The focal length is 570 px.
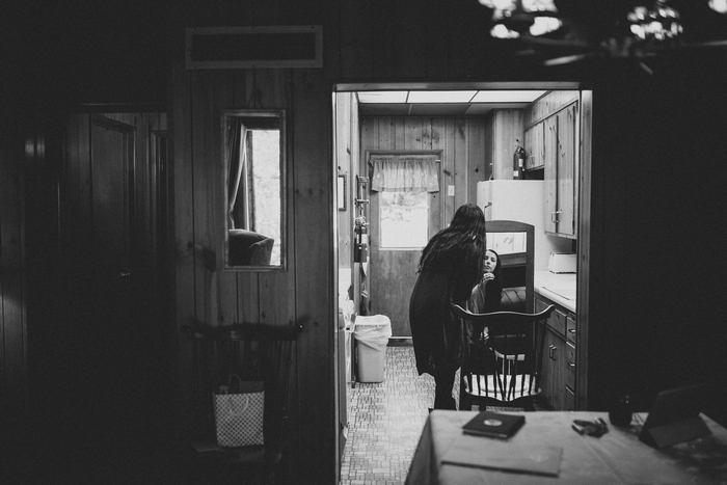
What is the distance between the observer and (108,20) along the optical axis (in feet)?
10.2

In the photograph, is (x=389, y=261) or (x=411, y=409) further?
(x=389, y=261)

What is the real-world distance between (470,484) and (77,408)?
9.39ft

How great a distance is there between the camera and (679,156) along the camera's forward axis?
105 inches

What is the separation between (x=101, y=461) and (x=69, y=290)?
1.02 meters

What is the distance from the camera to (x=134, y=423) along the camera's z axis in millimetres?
3891

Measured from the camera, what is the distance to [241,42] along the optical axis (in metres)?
2.68

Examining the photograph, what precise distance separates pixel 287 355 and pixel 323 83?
4.17ft

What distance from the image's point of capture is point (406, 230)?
6438 millimetres

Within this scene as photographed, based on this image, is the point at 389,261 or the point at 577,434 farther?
the point at 389,261

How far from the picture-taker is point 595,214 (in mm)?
2695

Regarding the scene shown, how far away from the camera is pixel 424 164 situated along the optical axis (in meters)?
6.30

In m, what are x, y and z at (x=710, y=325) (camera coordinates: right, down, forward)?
(1.63, 0.39, 2.69)

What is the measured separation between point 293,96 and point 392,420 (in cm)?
236

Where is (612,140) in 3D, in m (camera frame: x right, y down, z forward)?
(1.17, -0.48, 2.68)

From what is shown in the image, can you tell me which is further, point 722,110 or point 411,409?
point 411,409

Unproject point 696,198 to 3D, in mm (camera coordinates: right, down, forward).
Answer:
(1557, -204, 2678)

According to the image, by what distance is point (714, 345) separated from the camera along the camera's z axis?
8.80 feet

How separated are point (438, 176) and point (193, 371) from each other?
4.14 meters

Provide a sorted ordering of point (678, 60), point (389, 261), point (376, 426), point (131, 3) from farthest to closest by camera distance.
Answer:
point (389, 261)
point (376, 426)
point (131, 3)
point (678, 60)

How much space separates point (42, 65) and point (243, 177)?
1.34 metres

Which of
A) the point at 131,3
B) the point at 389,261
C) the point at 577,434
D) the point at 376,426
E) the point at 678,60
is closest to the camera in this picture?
the point at 577,434

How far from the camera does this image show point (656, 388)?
106 inches
